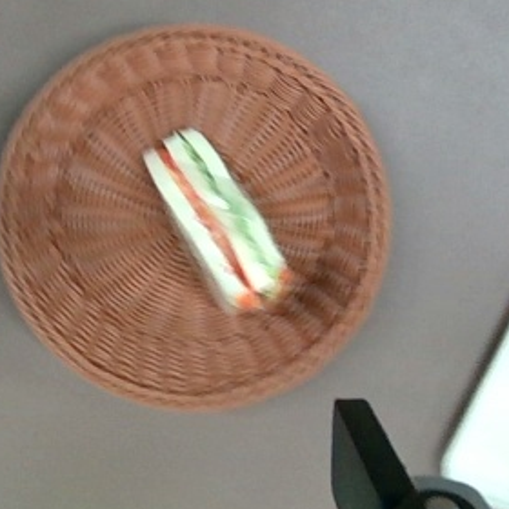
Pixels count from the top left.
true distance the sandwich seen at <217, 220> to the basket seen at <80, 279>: 5.8 inches
